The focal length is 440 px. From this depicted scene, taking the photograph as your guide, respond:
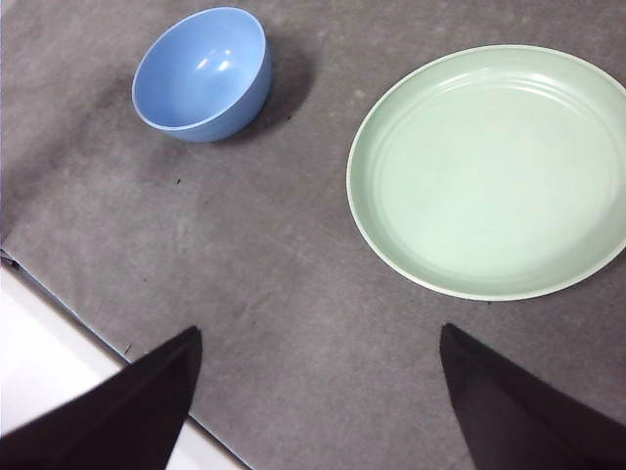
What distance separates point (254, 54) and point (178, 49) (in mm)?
82

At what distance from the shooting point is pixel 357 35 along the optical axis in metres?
0.43

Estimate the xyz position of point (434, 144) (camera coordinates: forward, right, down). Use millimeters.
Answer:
(353, 91, -71)

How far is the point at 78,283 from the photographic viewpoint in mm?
416

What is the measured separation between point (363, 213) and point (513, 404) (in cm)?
25.4

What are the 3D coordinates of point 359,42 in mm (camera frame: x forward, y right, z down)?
(423, 37, -183)

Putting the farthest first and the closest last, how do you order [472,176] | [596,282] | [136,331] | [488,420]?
[136,331]
[472,176]
[596,282]
[488,420]

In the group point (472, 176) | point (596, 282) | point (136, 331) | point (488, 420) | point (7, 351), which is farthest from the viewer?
point (7, 351)

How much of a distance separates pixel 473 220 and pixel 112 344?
0.31m

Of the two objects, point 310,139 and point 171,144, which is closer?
point 310,139

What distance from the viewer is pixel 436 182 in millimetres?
341

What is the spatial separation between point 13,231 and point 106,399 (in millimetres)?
488

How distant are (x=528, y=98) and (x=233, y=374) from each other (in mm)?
308

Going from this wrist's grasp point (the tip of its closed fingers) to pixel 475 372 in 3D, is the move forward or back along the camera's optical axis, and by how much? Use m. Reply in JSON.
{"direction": "back", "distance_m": 0.025}

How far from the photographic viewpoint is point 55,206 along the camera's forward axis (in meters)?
0.47

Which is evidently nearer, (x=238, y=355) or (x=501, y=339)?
(x=501, y=339)

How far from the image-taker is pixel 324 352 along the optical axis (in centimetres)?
31.9

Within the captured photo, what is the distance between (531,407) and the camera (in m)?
0.08

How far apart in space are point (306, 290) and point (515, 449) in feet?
0.86

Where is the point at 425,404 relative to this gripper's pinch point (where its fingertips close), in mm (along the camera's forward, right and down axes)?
(162, 67, 81)

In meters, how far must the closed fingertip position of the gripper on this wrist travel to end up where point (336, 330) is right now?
0.20

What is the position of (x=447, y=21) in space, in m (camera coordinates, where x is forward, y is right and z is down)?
(0.401, 0.114, -0.192)

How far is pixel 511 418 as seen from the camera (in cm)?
8.5

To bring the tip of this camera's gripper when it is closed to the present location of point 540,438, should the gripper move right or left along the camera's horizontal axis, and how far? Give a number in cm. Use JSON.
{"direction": "right", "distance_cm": 3.7}

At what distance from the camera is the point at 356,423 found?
0.963 feet

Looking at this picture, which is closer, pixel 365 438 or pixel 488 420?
pixel 488 420

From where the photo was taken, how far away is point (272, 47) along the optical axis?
46.0 centimetres
